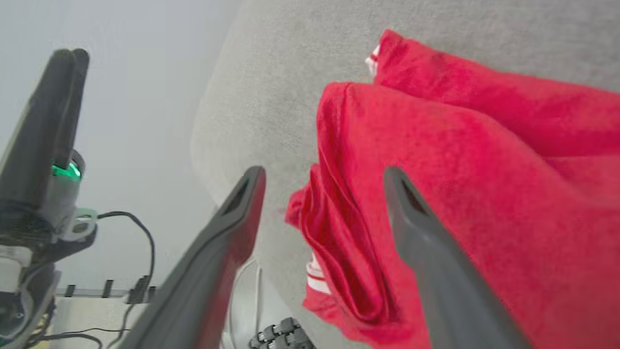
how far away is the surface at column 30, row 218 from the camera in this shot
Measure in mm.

171

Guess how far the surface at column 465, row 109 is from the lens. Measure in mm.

146

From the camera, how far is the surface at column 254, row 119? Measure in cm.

32.7

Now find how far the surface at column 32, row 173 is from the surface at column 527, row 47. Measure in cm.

27.3

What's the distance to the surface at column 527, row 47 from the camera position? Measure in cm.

14.0

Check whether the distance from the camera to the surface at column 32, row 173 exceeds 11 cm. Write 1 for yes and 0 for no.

1

